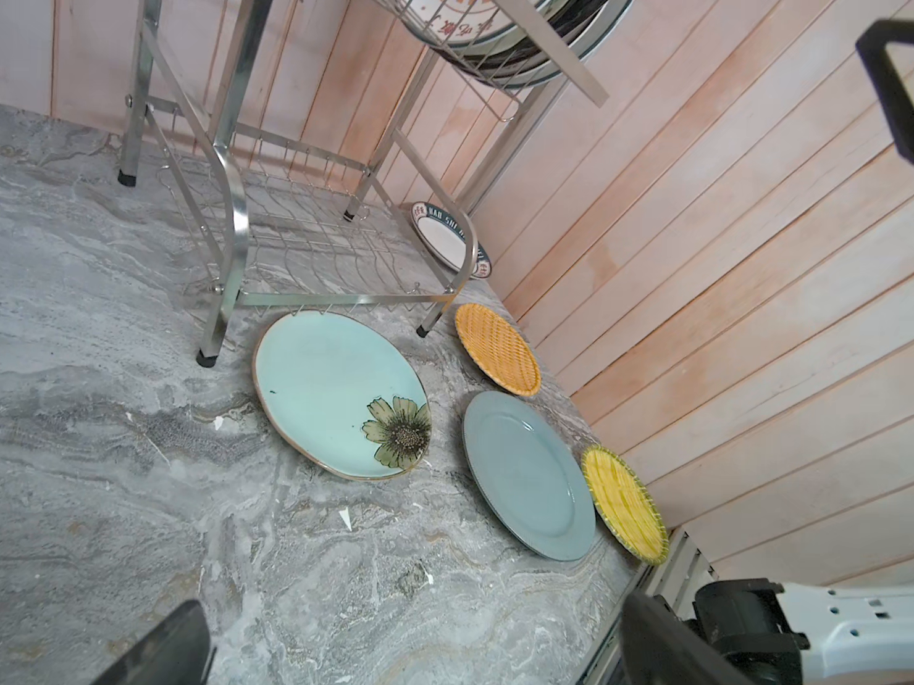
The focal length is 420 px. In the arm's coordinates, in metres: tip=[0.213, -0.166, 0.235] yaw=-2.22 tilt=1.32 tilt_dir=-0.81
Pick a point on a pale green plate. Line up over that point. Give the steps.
Pale green plate: pixel (328, 363)
Spot straight below the gripper: below the image
Error right in the image ≈ 0.026 m
Error up in the image ≈ 0.293 m
Image right, in the arm's axes = (cos(yaw), sin(yaw)) = (cos(-2.22), sin(-2.22)) = (-0.605, -0.797)
Image up, in the arm's axes = (-sin(yaw), cos(yaw)) = (0.797, -0.605)
Move = error right · image right + error up · image up = 0.026 · (-0.605, -0.797) + 0.293 · (0.797, -0.605) = (0.218, -0.198) m
Goal = tip + move = (0.213, -0.166) + (0.218, -0.198) = (0.431, -0.364) m
Distance to move = √(0.218² + (-0.198)²) = 0.294 m
Lined up to begin with (within 0.02 m)? 0.294 ≥ 0.02, so no
